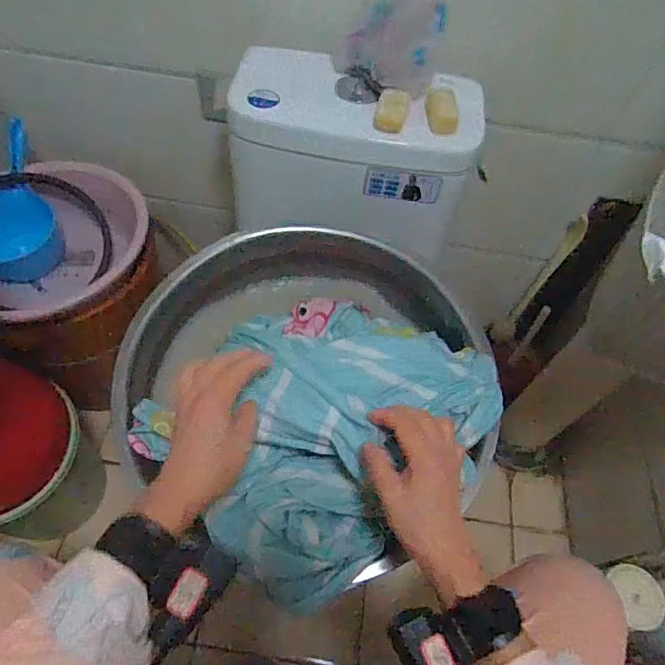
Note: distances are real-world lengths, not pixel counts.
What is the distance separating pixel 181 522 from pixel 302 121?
0.56 meters

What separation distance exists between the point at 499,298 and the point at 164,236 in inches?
31.41

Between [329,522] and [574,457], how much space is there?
780 mm

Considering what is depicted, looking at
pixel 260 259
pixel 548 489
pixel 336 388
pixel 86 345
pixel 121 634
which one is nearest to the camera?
pixel 121 634

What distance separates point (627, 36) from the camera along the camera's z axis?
2.533 ft

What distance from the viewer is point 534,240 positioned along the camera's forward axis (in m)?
1.11

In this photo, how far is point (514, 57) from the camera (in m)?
0.86

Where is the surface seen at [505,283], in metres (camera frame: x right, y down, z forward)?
(0.405, -0.114, 1.175)

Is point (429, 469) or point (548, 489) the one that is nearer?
point (429, 469)

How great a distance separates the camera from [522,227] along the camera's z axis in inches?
43.73

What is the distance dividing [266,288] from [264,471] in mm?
336

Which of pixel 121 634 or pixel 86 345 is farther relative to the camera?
pixel 86 345

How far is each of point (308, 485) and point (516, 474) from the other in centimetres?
86.2

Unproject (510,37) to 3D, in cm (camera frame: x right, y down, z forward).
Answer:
(29.1, -48.2, 82.6)

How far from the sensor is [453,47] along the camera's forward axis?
2.809 feet

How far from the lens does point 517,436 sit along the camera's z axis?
1208 mm

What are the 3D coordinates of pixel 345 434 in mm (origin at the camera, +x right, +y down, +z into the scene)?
(12, 98, 478)

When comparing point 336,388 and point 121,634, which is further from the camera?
point 336,388

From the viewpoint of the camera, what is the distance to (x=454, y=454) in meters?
0.44

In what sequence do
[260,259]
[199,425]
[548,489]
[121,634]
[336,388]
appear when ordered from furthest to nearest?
[548,489], [260,259], [336,388], [199,425], [121,634]

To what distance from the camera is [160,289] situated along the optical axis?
25.52 inches

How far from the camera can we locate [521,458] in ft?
3.93

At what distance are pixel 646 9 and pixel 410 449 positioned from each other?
0.74 meters
